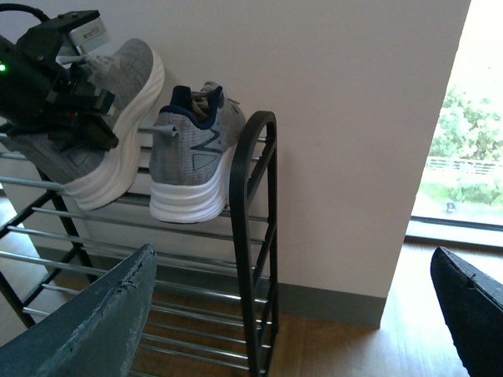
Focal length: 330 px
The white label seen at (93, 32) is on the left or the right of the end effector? left
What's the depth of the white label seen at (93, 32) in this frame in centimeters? 32.4 cm
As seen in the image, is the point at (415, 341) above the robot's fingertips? no
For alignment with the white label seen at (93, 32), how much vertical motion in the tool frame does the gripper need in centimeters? up: 3.5 cm
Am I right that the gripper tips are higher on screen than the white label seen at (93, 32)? no
